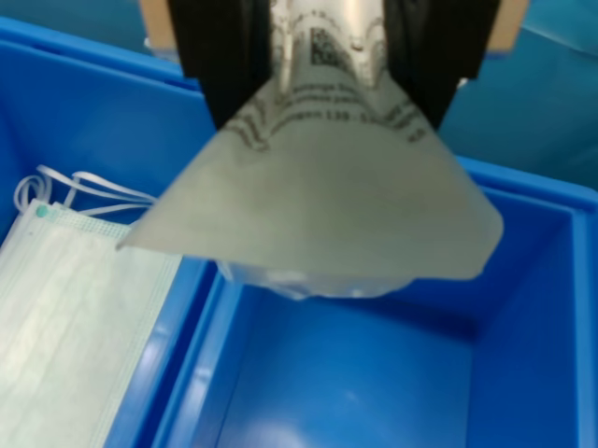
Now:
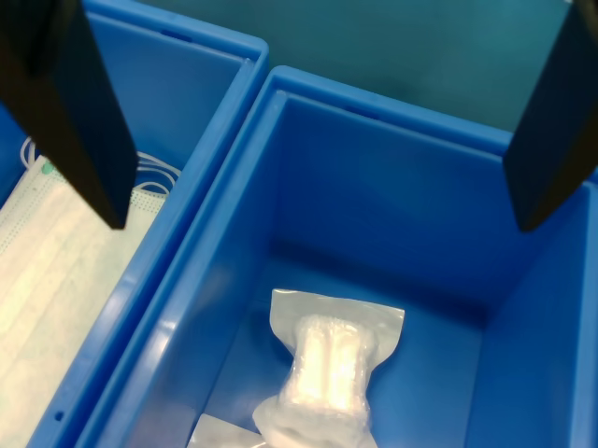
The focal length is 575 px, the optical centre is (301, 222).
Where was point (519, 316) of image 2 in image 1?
[512, 333]
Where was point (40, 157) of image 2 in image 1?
[34, 200]
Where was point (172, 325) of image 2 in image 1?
[207, 373]
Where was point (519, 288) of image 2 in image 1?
[509, 306]
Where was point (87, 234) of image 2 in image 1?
[88, 276]
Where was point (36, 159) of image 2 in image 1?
[30, 202]
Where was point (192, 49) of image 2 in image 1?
[194, 98]
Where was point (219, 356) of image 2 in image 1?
[230, 389]
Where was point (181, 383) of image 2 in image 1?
[208, 423]
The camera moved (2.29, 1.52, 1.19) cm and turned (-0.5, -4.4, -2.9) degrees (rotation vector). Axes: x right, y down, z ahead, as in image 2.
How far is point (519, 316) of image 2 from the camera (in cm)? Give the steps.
In image 1: (512, 333)
Lens distortion: small
With the camera's turn undone = (512, 333) rotated by (0.5, 4.4, 2.9) degrees = (557, 343)
Parallax in x = 557 - 519 = 38 px
Pixels from centre = 557 - 301 = 256 px
Depth = (focal length * move right - pixels from centre * move ahead) / parallax = (575 * 2.29 - 256 * 1.19) / 38 = (1316.75 - 304.64) / 38 = 1012.11 / 38 = 26.6 cm
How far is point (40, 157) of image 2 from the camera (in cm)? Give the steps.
In image 1: (34, 200)
Lens distortion: small
With the camera's turn undone = (34, 200) rotated by (0.5, 4.4, 2.9) degrees = (87, 184)
Parallax in x = 87 - 40 = 47 px
Pixels from centre = 87 - 301 = -214 px
Depth = (focal length * move right - pixels from centre * move ahead) / parallax = (575 * 2.29 - (-214) * 1.19) / 47 = (1316.75 - (-254.66)) / 47 = 1571.41 / 47 = 33.4 cm
